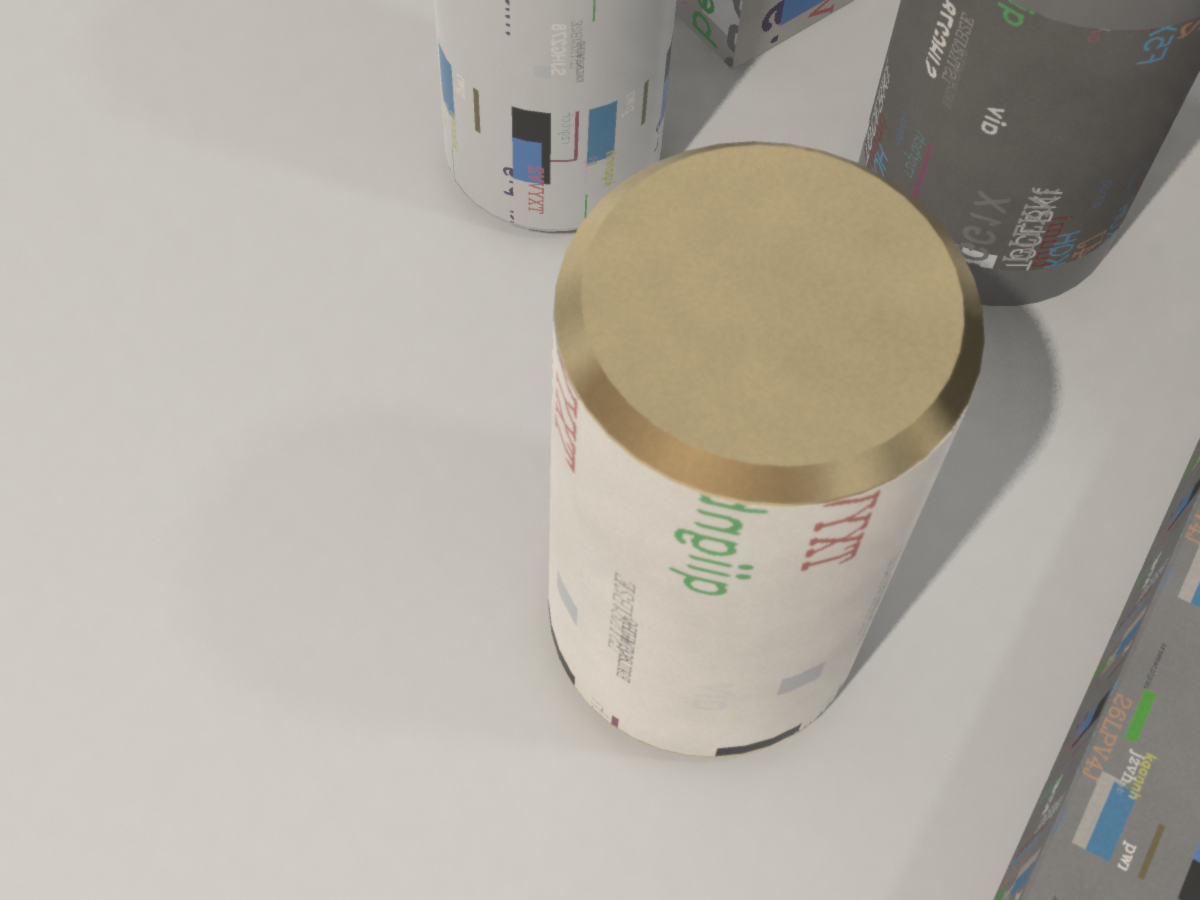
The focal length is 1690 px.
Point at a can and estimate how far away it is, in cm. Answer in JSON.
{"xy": [744, 434], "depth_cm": 24.4}
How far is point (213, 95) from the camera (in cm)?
42.6
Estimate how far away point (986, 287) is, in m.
0.397
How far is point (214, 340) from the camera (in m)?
0.392
